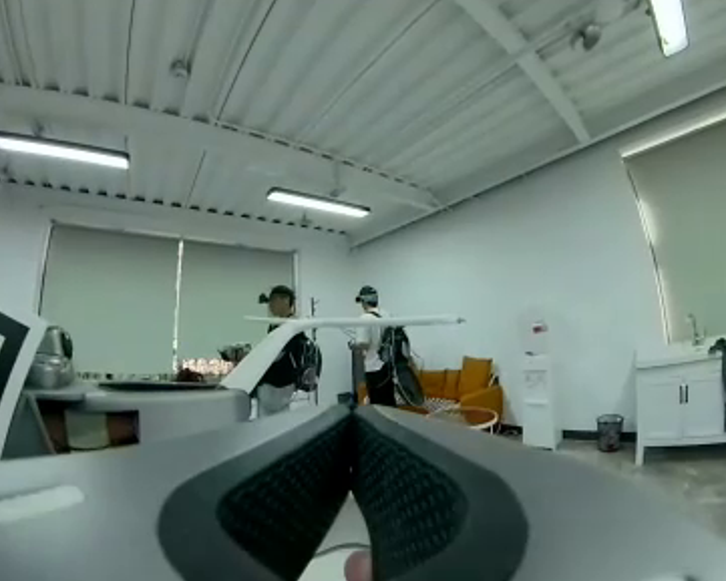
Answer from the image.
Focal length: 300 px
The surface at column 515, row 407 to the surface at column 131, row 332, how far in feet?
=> 14.3
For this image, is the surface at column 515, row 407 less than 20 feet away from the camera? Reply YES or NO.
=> YES
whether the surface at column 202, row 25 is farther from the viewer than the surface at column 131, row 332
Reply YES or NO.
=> NO
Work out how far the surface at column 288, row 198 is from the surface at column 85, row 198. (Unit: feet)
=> 8.5
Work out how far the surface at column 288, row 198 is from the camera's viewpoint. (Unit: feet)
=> 8.5
